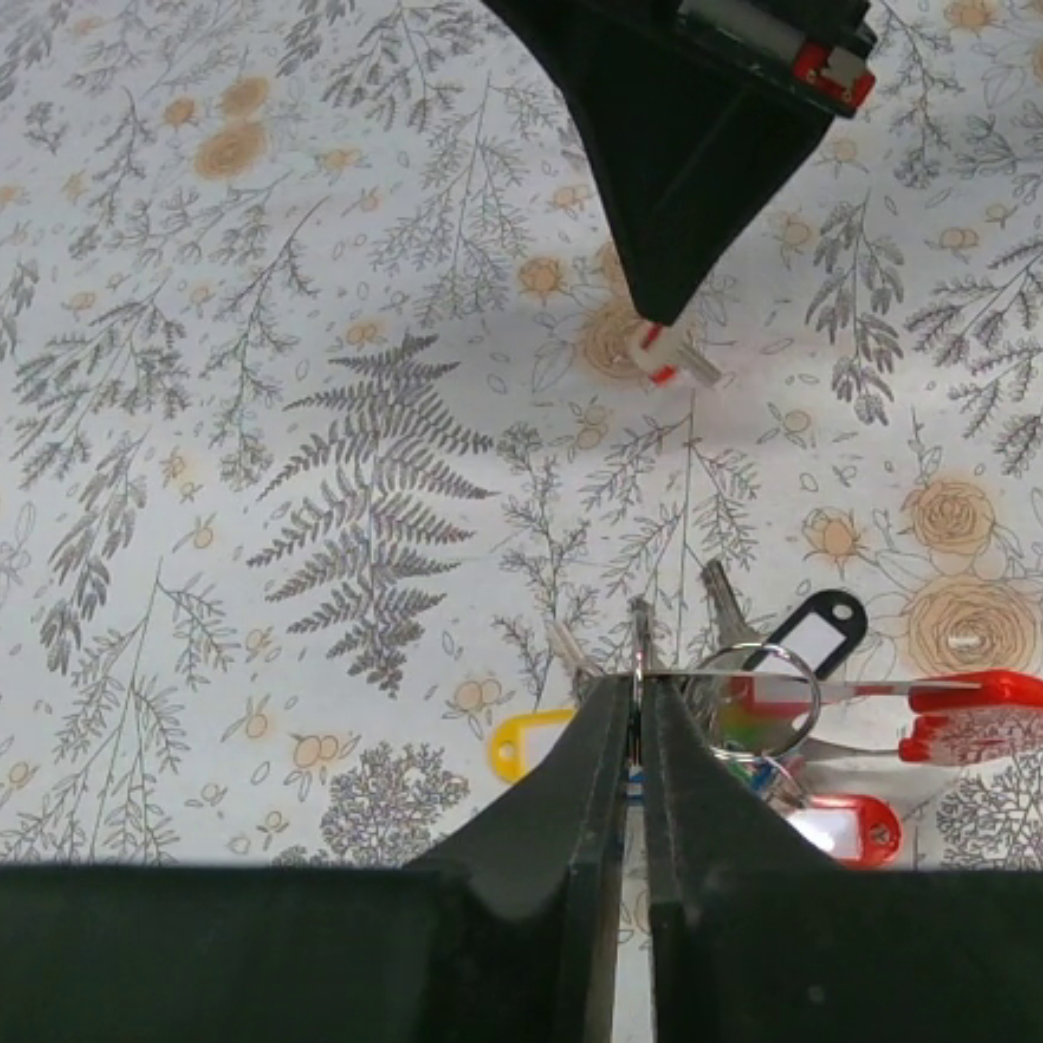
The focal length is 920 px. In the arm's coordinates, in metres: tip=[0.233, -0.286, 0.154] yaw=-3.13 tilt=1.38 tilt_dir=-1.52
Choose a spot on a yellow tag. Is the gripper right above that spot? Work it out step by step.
Yellow tag: at (523, 739)
Where the gripper would land: (739, 864)
Offset right in the image: about -0.068 m
Offset up in the image: about 0.043 m
Image right, in the arm's axes = (cos(yaw), sin(yaw)) = (cos(-3.13), sin(-3.13)) = (-1.000, -0.012)
Image up, in the arm's axes = (-sin(yaw), cos(yaw)) = (0.012, -1.000)
Move = offset right * image right + offset up * image up = -0.068 * (-1.000, -0.012) + 0.043 * (0.012, -1.000) = (0.069, -0.042) m
Target = tip + move = (0.233, -0.286) + (0.069, -0.042) = (0.302, -0.328) m
Distance to move = sqrt(0.069^2 + (-0.042)^2) = 0.081 m
Lined up (within 0.02 m)? 0.081 >= 0.02, so no
